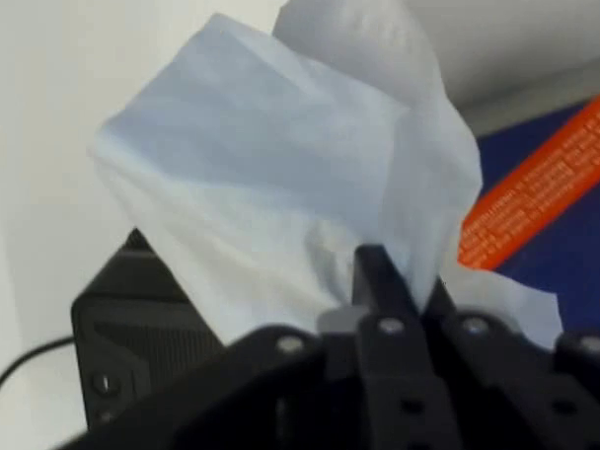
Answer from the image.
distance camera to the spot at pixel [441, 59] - 30 cm
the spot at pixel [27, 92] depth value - 34 cm
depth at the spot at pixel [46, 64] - 33 cm
